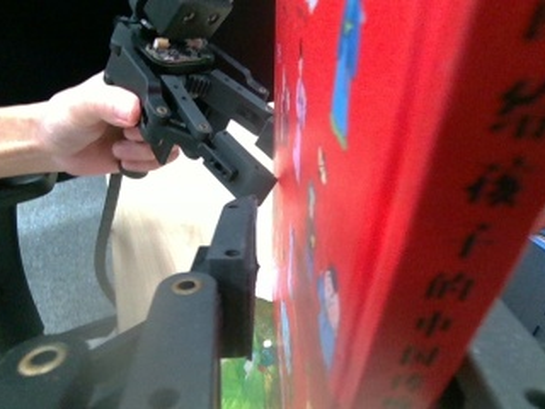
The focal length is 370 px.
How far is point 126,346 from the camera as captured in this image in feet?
0.22

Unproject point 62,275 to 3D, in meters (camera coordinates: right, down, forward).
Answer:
(-0.727, 0.244, 1.261)

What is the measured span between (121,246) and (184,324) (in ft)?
1.03

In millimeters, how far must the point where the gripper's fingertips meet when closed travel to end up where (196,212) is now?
276

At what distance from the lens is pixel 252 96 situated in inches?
9.17

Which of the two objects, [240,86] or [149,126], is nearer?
[149,126]

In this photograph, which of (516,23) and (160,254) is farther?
(160,254)

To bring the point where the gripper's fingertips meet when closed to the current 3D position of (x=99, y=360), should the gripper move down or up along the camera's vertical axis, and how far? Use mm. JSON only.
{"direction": "down", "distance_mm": 19}

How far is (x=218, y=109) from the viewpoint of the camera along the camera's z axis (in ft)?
0.79

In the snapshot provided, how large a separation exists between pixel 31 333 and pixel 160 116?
0.42 metres

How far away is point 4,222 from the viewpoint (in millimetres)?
370

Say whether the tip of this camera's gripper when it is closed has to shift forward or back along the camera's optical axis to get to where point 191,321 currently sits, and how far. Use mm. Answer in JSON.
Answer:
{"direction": "back", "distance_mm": 50}

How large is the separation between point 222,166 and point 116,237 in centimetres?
21.1

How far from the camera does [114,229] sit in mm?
369

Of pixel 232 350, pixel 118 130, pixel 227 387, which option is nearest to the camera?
pixel 232 350

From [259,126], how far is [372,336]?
207mm

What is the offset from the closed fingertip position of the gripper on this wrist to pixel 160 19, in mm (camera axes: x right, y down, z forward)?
(-67, -107, 84)

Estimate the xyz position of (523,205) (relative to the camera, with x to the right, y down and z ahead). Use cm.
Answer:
(2.4, 0.0, 3.5)

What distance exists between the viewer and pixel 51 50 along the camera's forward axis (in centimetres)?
56.8

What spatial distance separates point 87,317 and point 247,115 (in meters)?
1.11

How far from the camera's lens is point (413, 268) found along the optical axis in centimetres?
3.8

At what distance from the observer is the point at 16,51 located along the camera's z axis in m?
0.55

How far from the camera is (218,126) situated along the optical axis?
251mm

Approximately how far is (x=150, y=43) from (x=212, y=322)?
0.635ft

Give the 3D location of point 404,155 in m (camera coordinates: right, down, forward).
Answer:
(0.012, -0.004, 0.033)

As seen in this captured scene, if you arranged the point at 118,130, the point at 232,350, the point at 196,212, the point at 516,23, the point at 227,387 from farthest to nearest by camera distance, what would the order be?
the point at 196,212 → the point at 118,130 → the point at 227,387 → the point at 232,350 → the point at 516,23

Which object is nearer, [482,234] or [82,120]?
[482,234]
